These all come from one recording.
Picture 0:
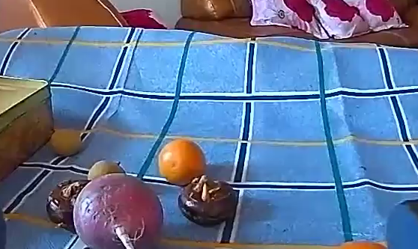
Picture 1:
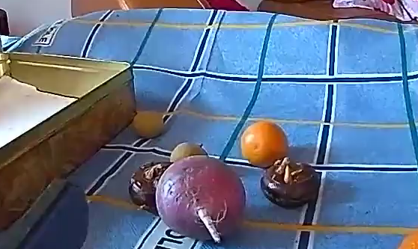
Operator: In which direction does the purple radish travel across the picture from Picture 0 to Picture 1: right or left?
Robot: right
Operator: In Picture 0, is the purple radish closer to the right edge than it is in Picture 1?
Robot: no
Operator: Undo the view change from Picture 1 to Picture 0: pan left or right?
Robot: left
